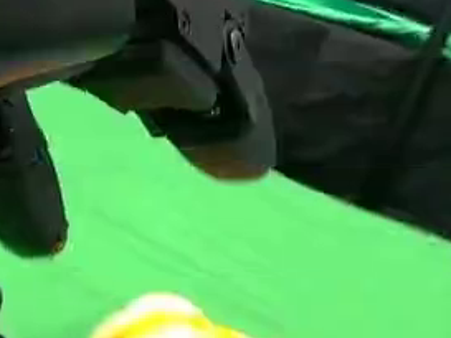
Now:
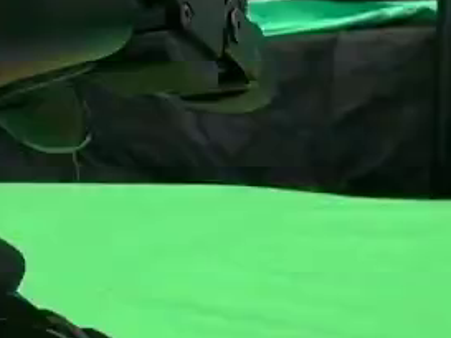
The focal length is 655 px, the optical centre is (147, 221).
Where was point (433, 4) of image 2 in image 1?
[424, 31]
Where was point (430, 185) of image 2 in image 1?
[358, 190]
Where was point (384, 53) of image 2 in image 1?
[365, 59]
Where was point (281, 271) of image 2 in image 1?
[217, 225]
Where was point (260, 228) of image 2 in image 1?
[208, 181]
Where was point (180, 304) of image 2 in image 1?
[124, 225]
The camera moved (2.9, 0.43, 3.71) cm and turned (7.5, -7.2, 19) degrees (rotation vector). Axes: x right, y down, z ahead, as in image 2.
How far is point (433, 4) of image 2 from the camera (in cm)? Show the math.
In image 1: (424, 31)
Lens distortion: too large to triangulate
Estimated depth ≈ 76.1 cm
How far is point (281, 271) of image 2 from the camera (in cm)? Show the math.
In image 1: (217, 225)
Lens distortion: small
Without the rotation = (217, 225) rotated by (-7.5, 7.2, -19) degrees = (313, 273)
Disparity in x = 313 - 281 = 32 px
Pixels from centre = 313 - 147 = 166 px
Depth = (focal length · move right - pixels from centre · move ahead) / disparity = (655 · 2.9 - 166 · 3.71) / 32 = (1899.5 - 615.86) / 32 = 1283.64 / 32 = 40.1 cm
